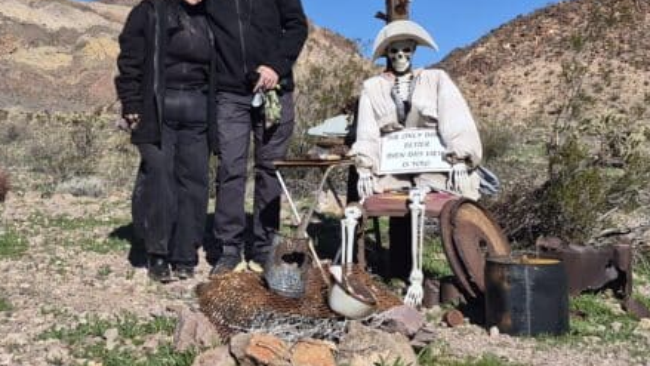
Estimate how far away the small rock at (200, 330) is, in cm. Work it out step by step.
Edges: (173, 341), (222, 341)
Actual size ≈ 16.4 cm
Size in the image = 222 − 173 = 49 px
Focal length ≈ 1010 px
Distance = focal length × actual size / size in the image = 1010 × 16.4 / 49 = 338.0 cm
